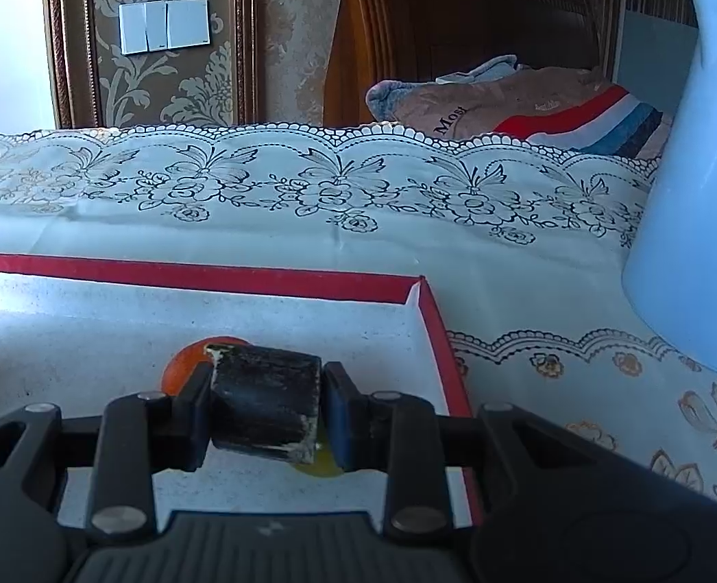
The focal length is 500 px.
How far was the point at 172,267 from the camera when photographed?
246mm

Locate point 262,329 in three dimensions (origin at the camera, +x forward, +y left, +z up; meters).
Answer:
(0.255, 0.048, -0.019)

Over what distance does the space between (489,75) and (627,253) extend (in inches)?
46.33

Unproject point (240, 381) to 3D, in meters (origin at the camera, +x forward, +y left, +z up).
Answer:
(0.125, 0.029, -0.023)

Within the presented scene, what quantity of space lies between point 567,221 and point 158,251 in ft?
1.08

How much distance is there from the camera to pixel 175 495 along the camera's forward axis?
173 mm

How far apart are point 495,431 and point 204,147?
0.46m

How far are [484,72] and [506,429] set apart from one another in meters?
1.51

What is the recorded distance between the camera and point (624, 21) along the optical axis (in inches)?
114.12

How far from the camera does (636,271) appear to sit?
0.32m

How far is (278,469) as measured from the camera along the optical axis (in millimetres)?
190

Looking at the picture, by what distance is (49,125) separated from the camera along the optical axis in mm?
724

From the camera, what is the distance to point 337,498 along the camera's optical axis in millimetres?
183

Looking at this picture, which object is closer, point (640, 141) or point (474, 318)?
point (474, 318)

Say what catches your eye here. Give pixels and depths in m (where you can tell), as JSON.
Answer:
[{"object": "wooden bed headboard", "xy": [456, 33], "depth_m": 1.298}, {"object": "orange", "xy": [186, 363]}, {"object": "dark cylindrical chunk", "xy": [267, 403], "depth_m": 0.123}, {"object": "tray", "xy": [162, 269], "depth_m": 0.245}, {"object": "white embroidered tablecloth", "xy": [284, 197], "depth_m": 0.404}]

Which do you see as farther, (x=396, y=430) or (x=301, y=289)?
(x=301, y=289)

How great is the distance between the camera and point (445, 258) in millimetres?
340

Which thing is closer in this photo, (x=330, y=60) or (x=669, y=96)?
(x=330, y=60)
